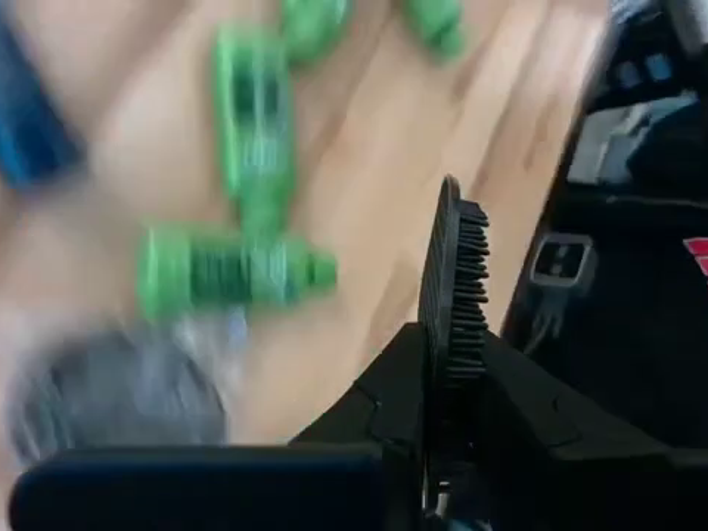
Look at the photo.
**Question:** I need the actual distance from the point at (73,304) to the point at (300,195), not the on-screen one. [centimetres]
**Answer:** Around 12cm.

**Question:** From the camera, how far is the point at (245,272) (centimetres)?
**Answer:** It's 24cm away.

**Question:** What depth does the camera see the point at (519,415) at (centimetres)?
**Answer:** The point at (519,415) sits about 6cm away.

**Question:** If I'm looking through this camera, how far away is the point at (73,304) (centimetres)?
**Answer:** 21cm from the camera.

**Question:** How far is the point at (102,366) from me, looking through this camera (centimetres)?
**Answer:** It's 21cm away.

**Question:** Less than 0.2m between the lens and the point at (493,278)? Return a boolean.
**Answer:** false

